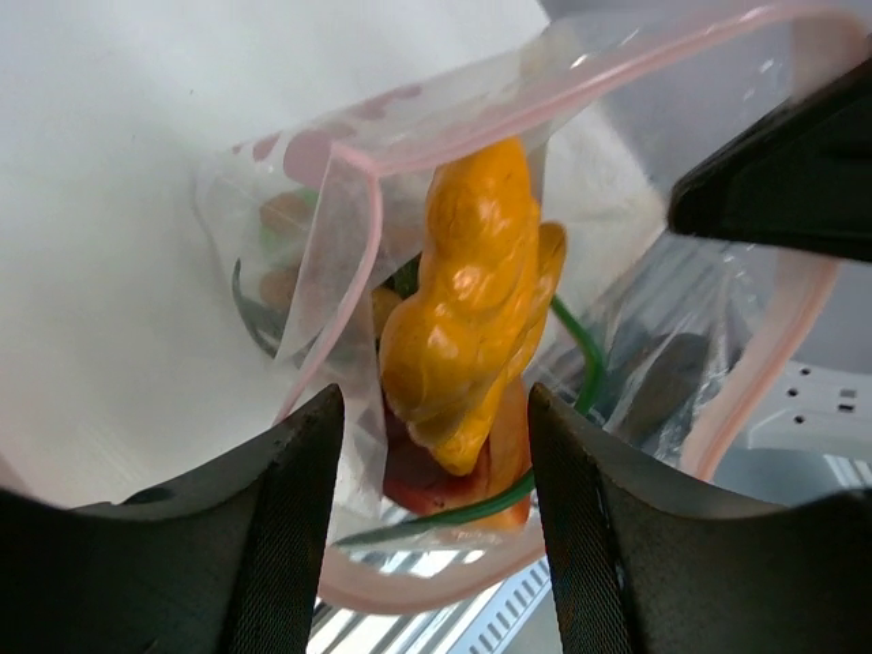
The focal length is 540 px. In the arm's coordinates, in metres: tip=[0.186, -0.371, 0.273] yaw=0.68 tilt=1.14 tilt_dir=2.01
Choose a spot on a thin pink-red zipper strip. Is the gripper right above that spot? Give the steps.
Thin pink-red zipper strip: at (470, 142)
Spot straight below the gripper: (427, 387)
Error right in the image ~ -0.012 m (as if seen from straight overhead; perspective puts the point's pixel right of the landing spot)
Error up in the image ~ 0.049 m
Image right, in the arm's axes = (cos(yaw), sin(yaw)) = (cos(0.68), sin(0.68)) = (0.778, 0.629)
Image up, in the arm's axes = (-sin(yaw), cos(yaw)) = (-0.629, 0.778)
Move = error right * image right + error up * image up = -0.012 * (0.778, 0.629) + 0.049 * (-0.629, 0.778) = (-0.040, 0.031) m
New position = tip + move = (0.186, -0.371) + (-0.040, 0.031) = (0.146, -0.340) m
Length of the move = sqrt((-0.040)**2 + 0.031**2) = 0.051 m
Lined up (within 0.02 m)? 0.051 >= 0.02, so no
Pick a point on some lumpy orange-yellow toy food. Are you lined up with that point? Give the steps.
Lumpy orange-yellow toy food: at (470, 314)
Spot straight below the gripper: (427, 387)
Error right in the image ~ -0.004 m
Error up in the image ~ 0.015 m
Image right, in the arm's axes = (cos(yaw), sin(yaw)) = (cos(0.68), sin(0.68)) = (0.778, 0.629)
Image up, in the arm's axes = (-sin(yaw), cos(yaw)) = (-0.629, 0.778)
Move = error right * image right + error up * image up = -0.004 * (0.778, 0.629) + 0.015 * (-0.629, 0.778) = (-0.013, 0.009) m
New position = tip + move = (0.186, -0.371) + (-0.013, 0.009) = (0.173, -0.362) m
Length of the move = sqrt((-0.013)**2 + 0.009**2) = 0.016 m
Lined up (within 0.02 m)? 0.016 < 0.02, so yes
